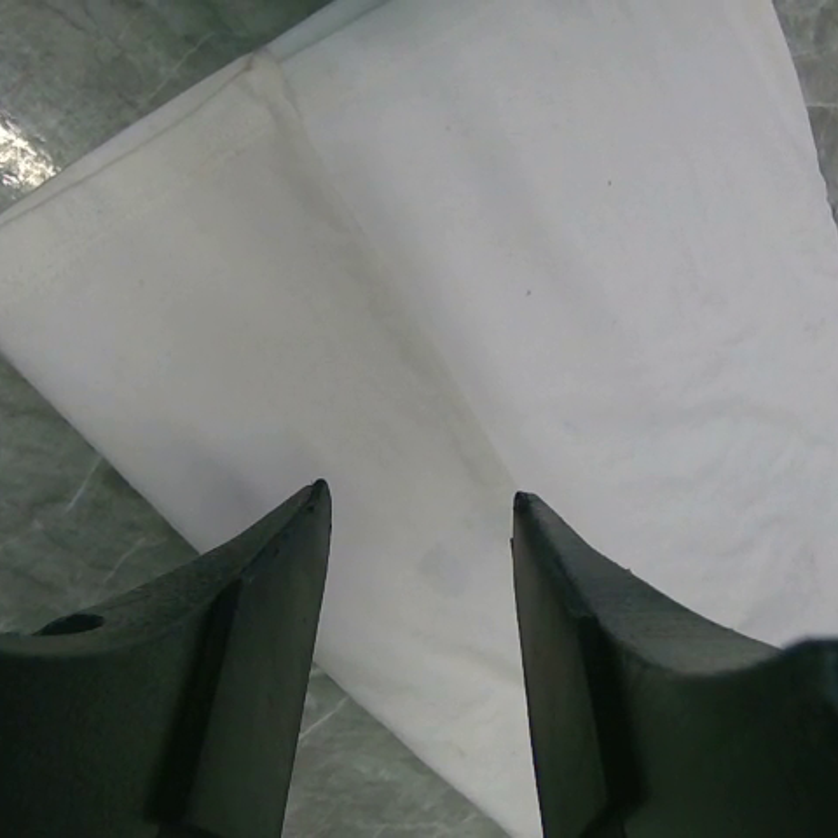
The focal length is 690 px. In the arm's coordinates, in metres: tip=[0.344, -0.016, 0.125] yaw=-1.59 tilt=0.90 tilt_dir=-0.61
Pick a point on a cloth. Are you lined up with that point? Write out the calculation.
Cloth: at (529, 257)
Going straight down, the gripper lands at: (248, 426)
Gap right in the image ≈ 0.124 m
Gap up in the image ≈ 0.062 m
Image right, in the arm's axes = (cos(yaw), sin(yaw)) = (cos(-1.59), sin(-1.59)) = (-0.019, -1.000)
Image up, in the arm's axes = (-sin(yaw), cos(yaw)) = (1.000, -0.019)
Move = gap right · image right + gap up · image up = 0.124 · (-0.019, -1.000) + 0.062 · (1.000, -0.019) = (0.060, -0.125) m
Goal = tip + move = (0.344, -0.016) + (0.060, -0.125) = (0.404, -0.141) m
Length of the move = √(0.060² + (-0.125)²) = 0.139 m
Lined up (within 0.02 m)? 0.139 ≥ 0.02, so no
